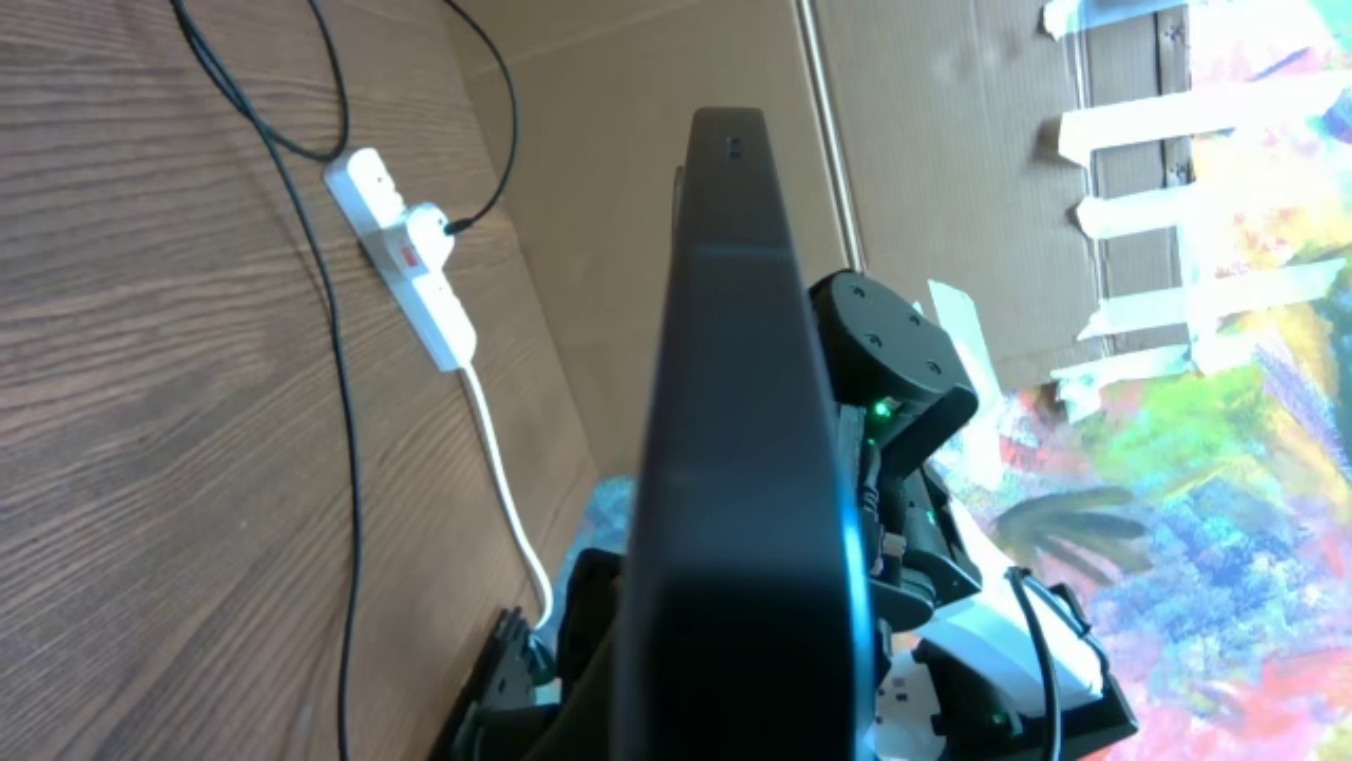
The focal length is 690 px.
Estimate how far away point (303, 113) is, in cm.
53.4
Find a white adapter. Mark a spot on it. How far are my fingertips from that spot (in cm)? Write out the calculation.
Where the fingertips would meet: at (671, 624), depth: about 9.5 cm
White adapter: at (402, 231), depth: about 55.7 cm
Forward = object depth - fingertip depth = 55.7 - 9.5 = 46.2 cm
Right of the fingertips: about -22.3 cm
Down from the fingertips: about -15.6 cm
Distance = sqrt(forward^2 + right^2 + down^2) = sqrt(46.2^2 + (-22.3)^2 + (-15.6)^2) = 53.6 cm
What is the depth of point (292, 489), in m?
0.431
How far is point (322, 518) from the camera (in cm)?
44.9
